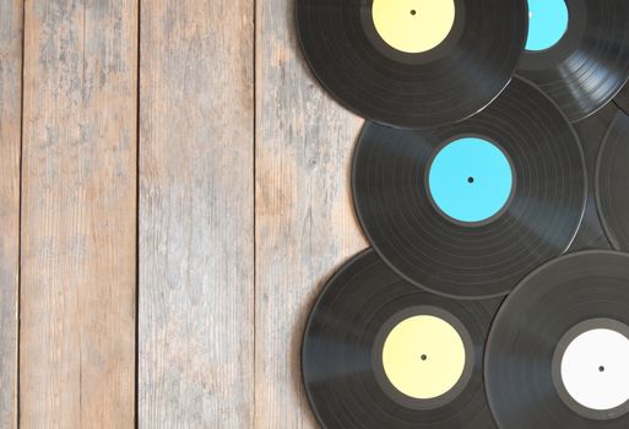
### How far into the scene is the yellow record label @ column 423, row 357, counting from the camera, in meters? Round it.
1.65 meters

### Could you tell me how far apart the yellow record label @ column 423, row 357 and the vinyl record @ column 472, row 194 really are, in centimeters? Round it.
21 centimeters

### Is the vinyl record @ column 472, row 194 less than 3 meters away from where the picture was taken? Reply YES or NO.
YES

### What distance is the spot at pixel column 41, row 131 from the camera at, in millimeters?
1683 millimeters

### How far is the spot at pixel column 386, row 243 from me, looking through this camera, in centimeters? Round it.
167 centimeters

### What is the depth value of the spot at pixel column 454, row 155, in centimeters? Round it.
166 centimeters

